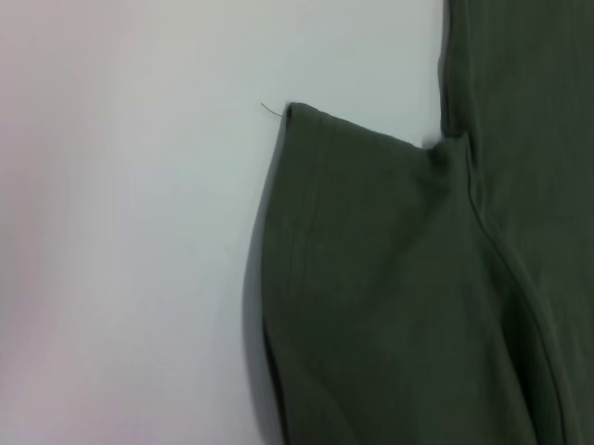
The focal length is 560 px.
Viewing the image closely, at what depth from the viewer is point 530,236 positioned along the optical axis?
0.950 ft

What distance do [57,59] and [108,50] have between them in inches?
0.72

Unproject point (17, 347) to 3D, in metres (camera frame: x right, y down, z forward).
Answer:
(-0.076, 0.034, 0.160)

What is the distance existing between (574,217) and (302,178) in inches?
7.01

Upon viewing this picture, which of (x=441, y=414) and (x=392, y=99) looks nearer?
(x=441, y=414)

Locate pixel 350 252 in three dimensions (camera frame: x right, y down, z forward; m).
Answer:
(0.024, 0.011, 0.230)

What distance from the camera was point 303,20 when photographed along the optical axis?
0.255 metres

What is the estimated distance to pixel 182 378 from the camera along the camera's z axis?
181mm

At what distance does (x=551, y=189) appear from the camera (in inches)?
12.31

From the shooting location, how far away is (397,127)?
26.7 cm

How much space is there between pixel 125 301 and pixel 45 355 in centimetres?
2.7

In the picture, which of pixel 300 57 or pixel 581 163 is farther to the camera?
pixel 581 163

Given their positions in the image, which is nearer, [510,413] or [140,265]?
[140,265]

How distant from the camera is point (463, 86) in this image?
0.297 m

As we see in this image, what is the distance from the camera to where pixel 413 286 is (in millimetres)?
239

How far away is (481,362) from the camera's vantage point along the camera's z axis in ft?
0.808

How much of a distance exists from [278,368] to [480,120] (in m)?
0.175

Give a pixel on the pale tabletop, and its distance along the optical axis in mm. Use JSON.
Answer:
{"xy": [120, 231], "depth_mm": 184}
